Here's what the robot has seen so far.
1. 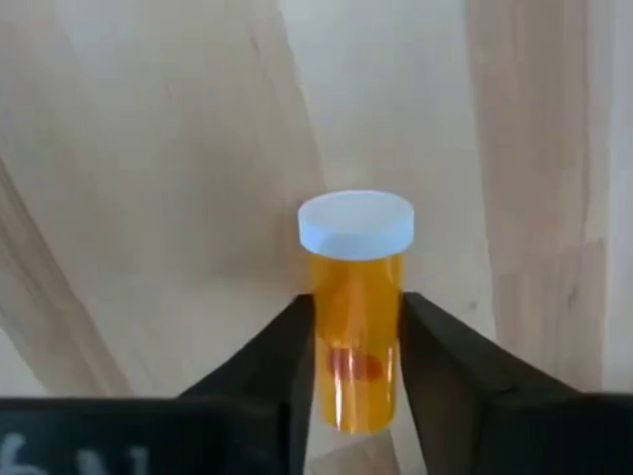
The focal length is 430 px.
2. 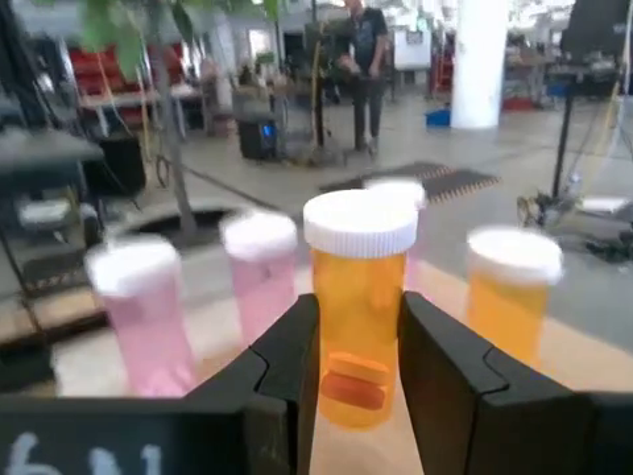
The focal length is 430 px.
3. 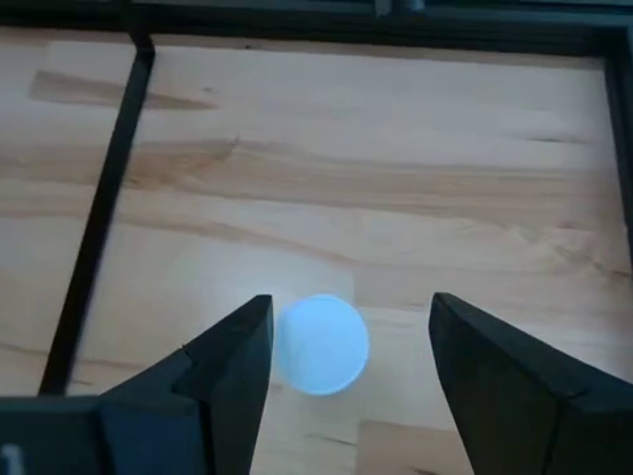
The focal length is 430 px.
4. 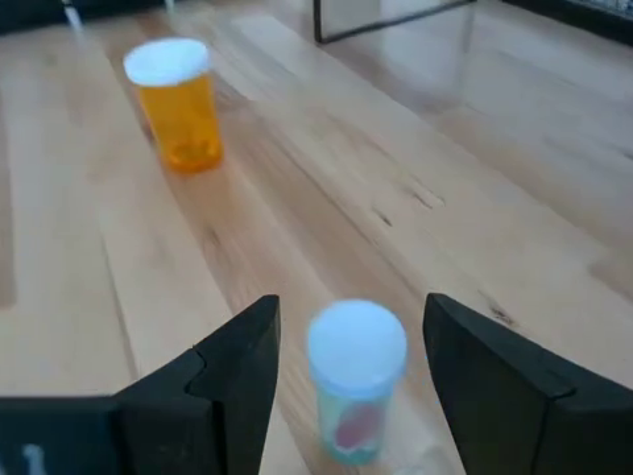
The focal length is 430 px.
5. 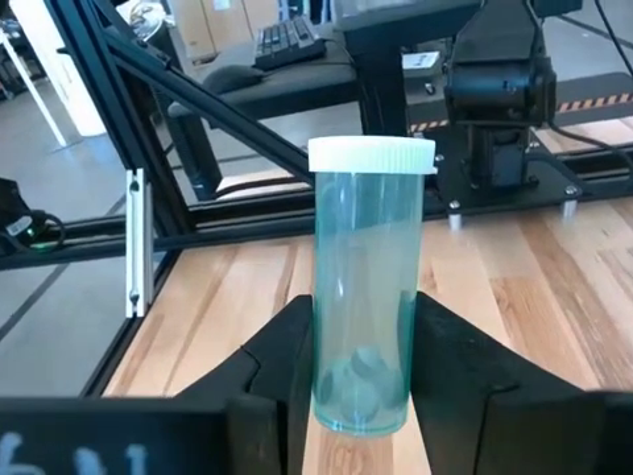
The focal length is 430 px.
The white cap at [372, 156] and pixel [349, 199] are 9 mm apart.
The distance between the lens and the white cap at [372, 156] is 79 mm.
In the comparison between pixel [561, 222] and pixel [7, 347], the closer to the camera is pixel [561, 222].
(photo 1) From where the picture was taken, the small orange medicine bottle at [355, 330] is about 98 mm away.
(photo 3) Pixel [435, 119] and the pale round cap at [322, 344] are 140 mm apart.
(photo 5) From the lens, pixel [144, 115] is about 424 mm away.
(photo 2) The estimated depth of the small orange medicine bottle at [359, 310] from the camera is 98 mm.
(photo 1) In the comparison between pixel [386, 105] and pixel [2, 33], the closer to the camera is pixel [2, 33].
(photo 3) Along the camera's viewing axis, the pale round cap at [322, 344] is 113 mm out.
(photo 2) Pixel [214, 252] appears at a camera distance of 296 mm.
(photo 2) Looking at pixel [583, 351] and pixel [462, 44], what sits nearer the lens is pixel [583, 351].
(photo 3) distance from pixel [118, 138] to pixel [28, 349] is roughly 107 mm
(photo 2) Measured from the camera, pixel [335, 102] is 4687 mm away.
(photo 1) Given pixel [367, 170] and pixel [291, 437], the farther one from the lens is pixel [367, 170].
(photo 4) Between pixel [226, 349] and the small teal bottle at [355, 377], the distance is 42 mm.
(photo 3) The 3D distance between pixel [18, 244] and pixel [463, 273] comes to 203 mm.
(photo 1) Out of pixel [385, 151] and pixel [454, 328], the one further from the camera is pixel [385, 151].
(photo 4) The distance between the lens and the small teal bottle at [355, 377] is 104 mm.
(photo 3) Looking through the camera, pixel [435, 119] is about 208 mm away.
